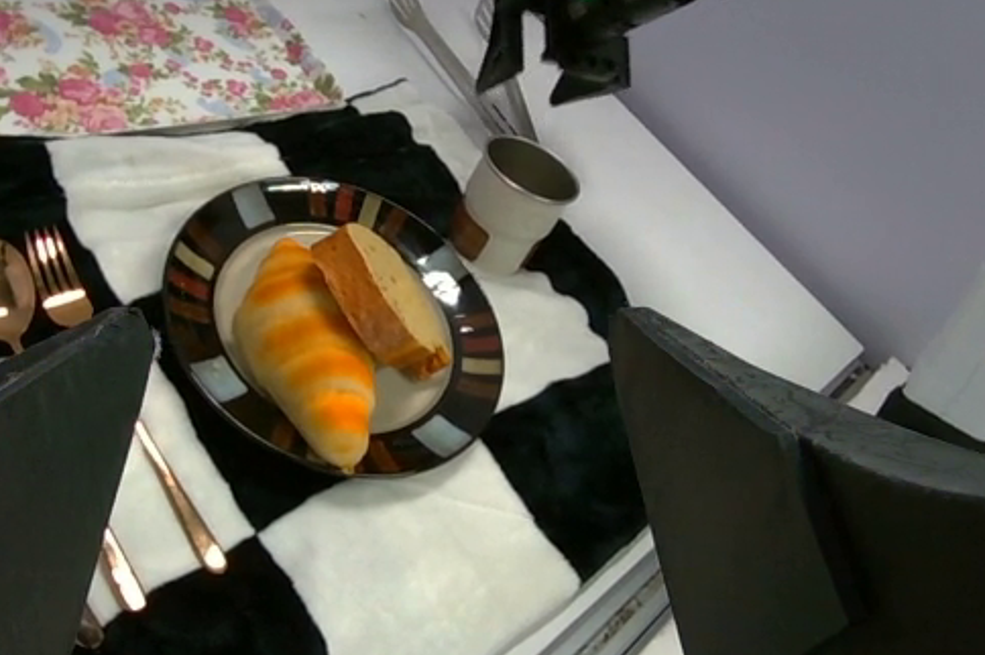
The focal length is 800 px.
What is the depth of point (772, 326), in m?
0.741
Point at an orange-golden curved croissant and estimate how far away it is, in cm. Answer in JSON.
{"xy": [304, 348], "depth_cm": 42.6}
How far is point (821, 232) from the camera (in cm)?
81.5
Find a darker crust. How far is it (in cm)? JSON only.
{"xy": [377, 298], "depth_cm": 42.7}
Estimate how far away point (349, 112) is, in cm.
66.1
